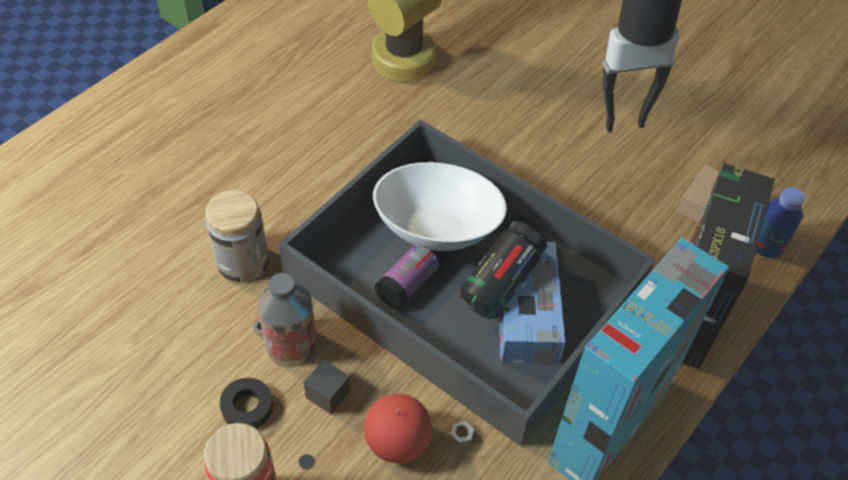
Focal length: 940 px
How far off is the jar at pixel (237,235) from whoever took this picture? Roughly is fine.

4 feet

Which one is less deep in the scene, point (669,304) or the bowl at pixel (439,205)?

point (669,304)

What's the depth of the bottle at pixel (408,275) in this frame? Roughly is fine.

4 feet

Along the viewing direction, how far away is point (426,263)? Roughly is fine.

4 feet

